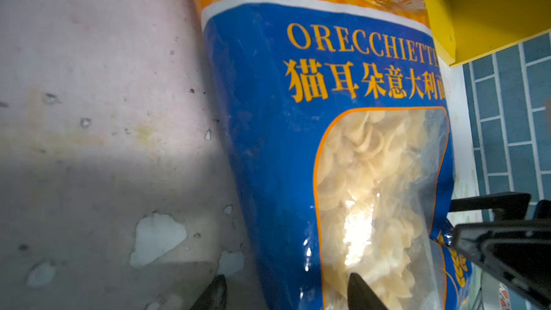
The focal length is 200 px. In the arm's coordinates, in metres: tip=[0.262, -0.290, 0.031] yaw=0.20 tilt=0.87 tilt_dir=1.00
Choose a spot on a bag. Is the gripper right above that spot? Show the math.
Bag: at (328, 85)
Going straight down, the gripper lands at: (283, 283)
Gap right in the image ~ 0.008 m
Gap up in the image ~ 0.083 m
Image right, in the arm's axes = (cos(yaw), sin(yaw)) = (cos(0.20), sin(0.20)) = (0.980, 0.199)
Image up, in the arm's axes = (-sin(yaw), cos(yaw)) = (-0.199, 0.980)
Move = gap right * image right + gap up * image up = 0.008 * (0.980, 0.199) + 0.083 * (-0.199, 0.980) = (-0.009, 0.083) m
Target = tip + move = (0.262, -0.290) + (-0.009, 0.083) = (0.253, -0.207) m
Length of the move = sqrt((-0.009)**2 + 0.083**2) = 0.083 m
Lined up (within 0.02 m)? 0.083 >= 0.02, so no
